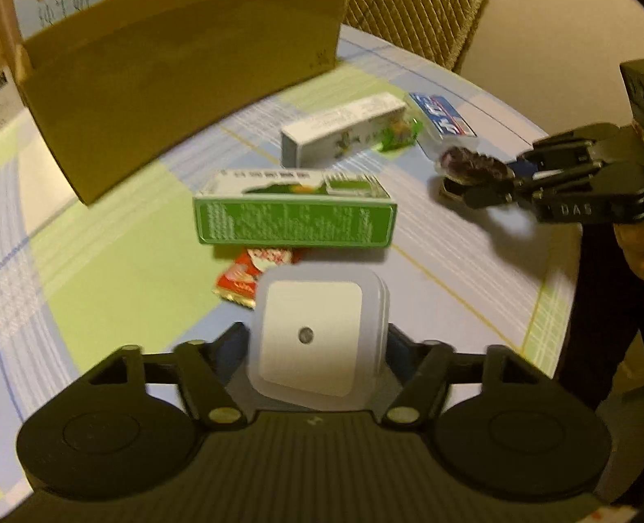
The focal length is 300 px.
Who's closer to the camera, the spot at pixel 373,348 or the spot at pixel 367,252?
Answer:
The spot at pixel 373,348.
Who's closer to the camera, the white square night light at 319,338 or the spot at pixel 542,325?
Answer:
The white square night light at 319,338.
Who's closer to the camera, the spot at pixel 545,365 or the spot at pixel 136,478?
Answer:
The spot at pixel 136,478.
Work out how far the spot at pixel 474,168 is from the camera's viewpoint. Round it.
Answer:
19 cm.
The spot at pixel 551,350 — depth? Round it.
Answer:
18 cm.
How far would I have to move to get from the white square night light at 319,338 to the spot at pixel 474,168 in a straight line? Round it.
Answer:
17 cm.
